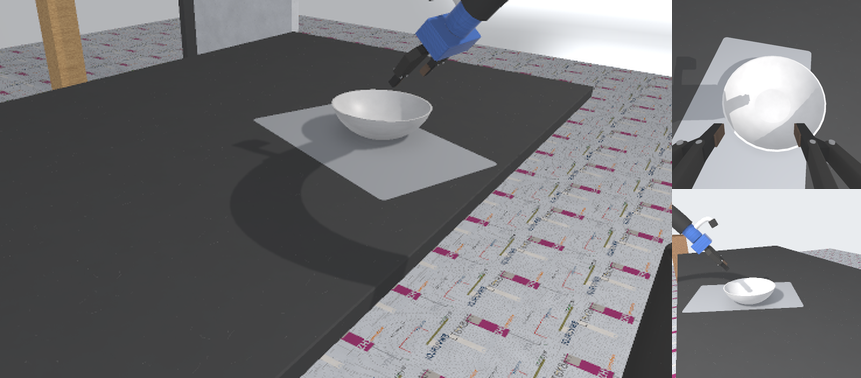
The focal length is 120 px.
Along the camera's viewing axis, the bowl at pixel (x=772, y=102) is 281mm out.
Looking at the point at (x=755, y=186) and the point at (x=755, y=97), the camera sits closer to the point at (x=755, y=186).
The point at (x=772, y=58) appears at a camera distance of 275mm.
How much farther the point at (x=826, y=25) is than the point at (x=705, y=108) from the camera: 134mm.
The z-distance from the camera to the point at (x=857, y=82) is 316mm.
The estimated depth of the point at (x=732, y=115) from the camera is 231mm.
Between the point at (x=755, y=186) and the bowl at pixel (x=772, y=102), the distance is 158mm.
